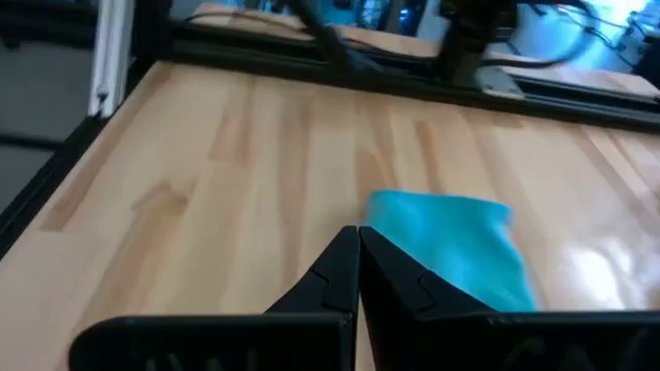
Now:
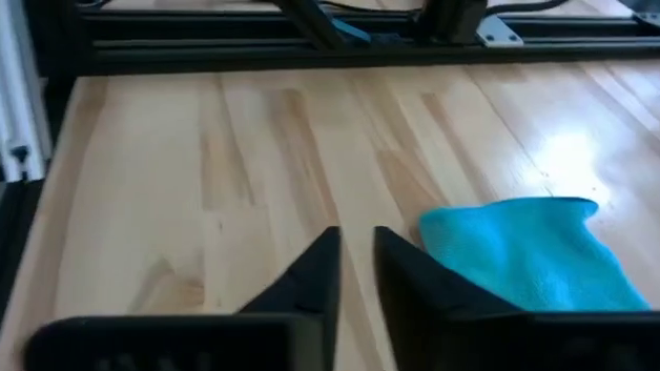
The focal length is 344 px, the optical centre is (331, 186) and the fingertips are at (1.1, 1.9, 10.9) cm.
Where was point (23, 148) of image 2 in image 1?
[105, 94]
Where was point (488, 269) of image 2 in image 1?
[403, 237]
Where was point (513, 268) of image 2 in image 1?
[426, 244]
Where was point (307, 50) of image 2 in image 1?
[327, 71]
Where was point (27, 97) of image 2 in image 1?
[118, 63]
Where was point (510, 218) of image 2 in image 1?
[439, 208]
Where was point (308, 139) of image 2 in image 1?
[305, 131]
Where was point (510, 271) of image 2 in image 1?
[422, 245]
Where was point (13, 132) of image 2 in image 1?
[102, 82]
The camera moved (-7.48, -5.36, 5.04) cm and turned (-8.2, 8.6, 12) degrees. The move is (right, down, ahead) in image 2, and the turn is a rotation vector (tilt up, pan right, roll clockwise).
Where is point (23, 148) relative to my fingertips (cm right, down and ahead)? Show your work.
Match in image 1: (105, 94)
Lens distortion: small
Corrected for the turn = (105, 94) rotated by (8.2, -8.6, -12) degrees = (-13, 88)
Disparity in y = 88 - 148 = -60 px
Pixels from centre = 88 - 186 = -98 px
Depth = (focal length * move down - pixels from centre * move ahead) / disparity = (344 * (-5.36) - (-98) * 5.04) / (-60) = (-1843.84 - (-493.92)) / (-60) = -1349.92 / (-60) = 22.5 cm
Right of the camera ~ -20.5 cm
Down from the camera ~ -2.5 cm
Offset = (right, down, depth) - fingertips = (-20.5, -2.5, 22.5) - (1.1, 1.9, 10.9) = (-21.6, -4.4, 11.6) cm
Between the fingers? no
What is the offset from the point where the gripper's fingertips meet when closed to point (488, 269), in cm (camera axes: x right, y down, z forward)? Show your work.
Match in image 1: (403, 237)
Lens distortion: small
Corrected for the turn = (403, 237) rotated by (8.2, -8.6, -12) degrees = (354, 177)
Disparity in x = 354 - 488 = -134 px
Pixels from centre = 354 - 331 = 23 px
Depth = (focal length * move right - pixels from centre * move ahead) / disparity = (344 * (-7.48) - 23 * 5.04) / (-134) = (-2573.12 - 115.92) / (-134) = -2689.04 / (-134) = 20.1 cm
Right of the camera = (x - centre x) * depth / focal length = (488 - 331) * 20.1 / 344 = 9.2 cm
Down from the camera = (y - centre y) * depth / focal length = (269 - 186) * 20.1 / 344 = 4.8 cm
Offset = (right, down, depth) - fingertips = (9.2, 4.8, 20.1) - (1.1, 1.9, 10.9) = (8.1, 2.9, 9.2) cm
Between the fingers? no
